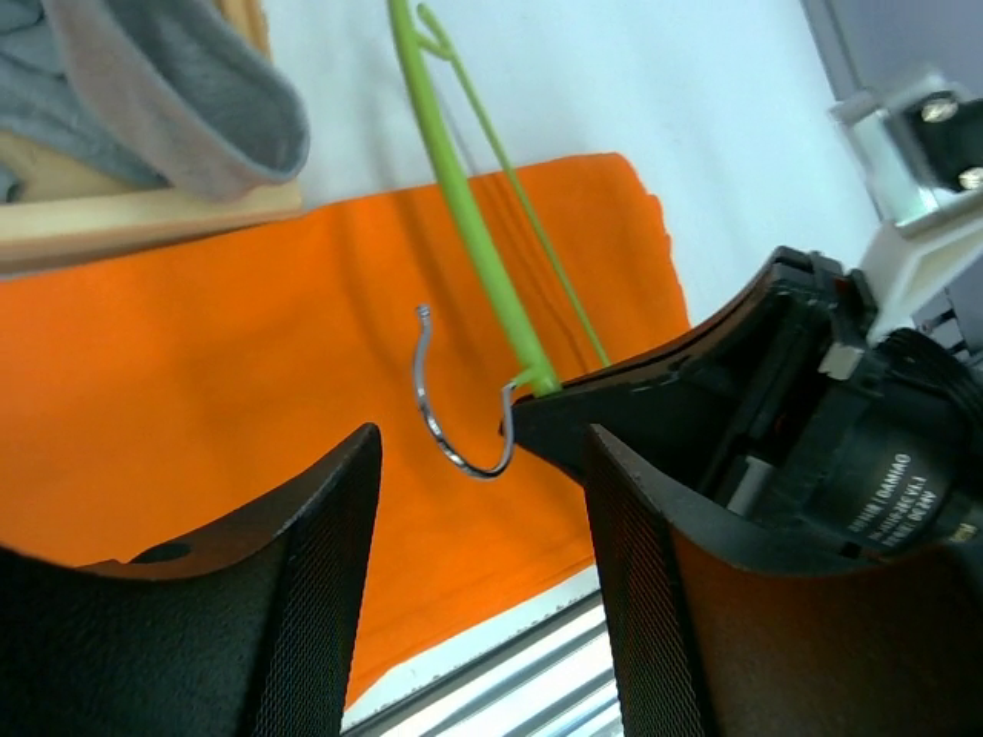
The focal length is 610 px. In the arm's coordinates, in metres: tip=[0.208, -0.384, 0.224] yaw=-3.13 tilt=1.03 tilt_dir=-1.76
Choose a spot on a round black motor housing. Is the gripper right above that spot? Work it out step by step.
Round black motor housing: at (883, 484)
Where the gripper would land: (376, 446)
Offset right in the picture: about 0.117 m
Offset up in the picture: about -0.012 m
Picture right, in the arm's axes = (cos(yaw), sin(yaw)) = (cos(-3.13), sin(-3.13)) = (-1.000, -0.012)
Picture up, in the arm's axes = (-sin(yaw), cos(yaw)) = (0.012, -1.000)
Move = offset right * picture right + offset up * picture up = 0.117 * (-1.000, -0.012) + (-0.012) * (0.012, -1.000) = (-0.117, 0.011) m
New position = tip + move = (0.208, -0.384) + (-0.117, 0.011) = (0.091, -0.373) m
Distance to move = sqrt((-0.117)^2 + 0.011^2) = 0.118 m
Lined up (within 0.02 m)? 0.118 >= 0.02, so no
